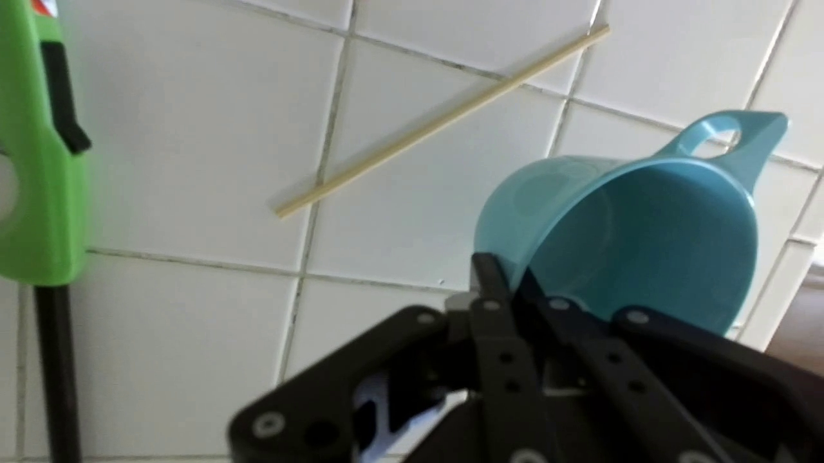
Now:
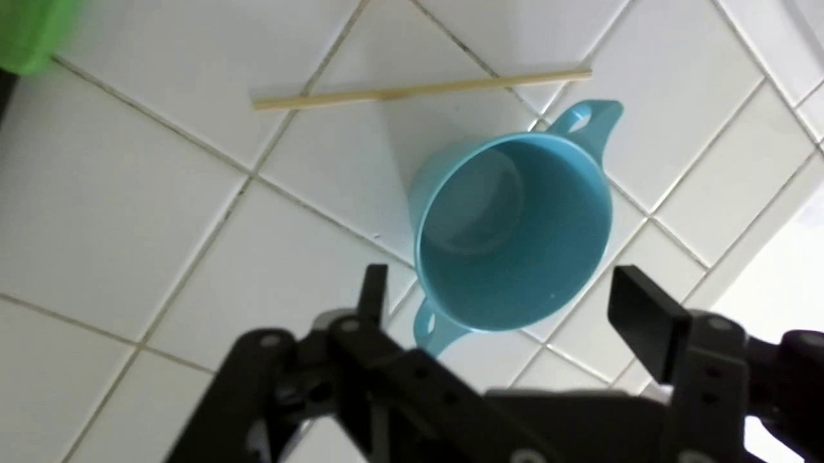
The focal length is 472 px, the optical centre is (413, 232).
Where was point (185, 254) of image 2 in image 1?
[272, 366]
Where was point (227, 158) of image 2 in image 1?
[273, 270]
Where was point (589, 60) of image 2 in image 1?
[601, 14]
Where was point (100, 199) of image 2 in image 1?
[180, 349]
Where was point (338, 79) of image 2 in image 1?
[346, 154]
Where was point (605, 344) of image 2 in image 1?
hidden
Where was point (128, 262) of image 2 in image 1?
[226, 391]
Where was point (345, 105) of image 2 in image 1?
[362, 175]
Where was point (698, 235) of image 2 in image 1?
[795, 141]
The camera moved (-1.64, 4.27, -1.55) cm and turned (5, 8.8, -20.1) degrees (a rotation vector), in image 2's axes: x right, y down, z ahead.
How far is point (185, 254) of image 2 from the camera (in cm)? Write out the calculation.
In image 1: (272, 366)
Lens distortion: small
Without the rotation = (272, 366) rotated by (-5, -8.8, 20.1) degrees = (135, 346)
Disparity in y = 346 - 254 = 92 px
Pixels from centre = 346 - 232 = 114 px
Depth = (focal length × move down - pixels from centre × move ahead) / disparity = (472 × 4.27 - 114 × (-1.55)) / 92 = (2015.44 - (-176.7)) / 92 = 2192.14 / 92 = 23.8 cm
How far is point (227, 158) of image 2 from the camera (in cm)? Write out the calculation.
In image 1: (273, 270)
Lens distortion: small
Without the rotation = (273, 270) rotated by (-5, -8.8, 20.1) degrees = (177, 247)
Disparity in y = 247 - 158 = 89 px
Pixels from centre = 247 - 232 = 15 px
Depth = (focal length × move down - pixels from centre × move ahead) / disparity = (472 × 4.27 - 15 × (-1.55)) / 89 = (2015.44 - (-23.25)) / 89 = 2038.69 / 89 = 22.9 cm
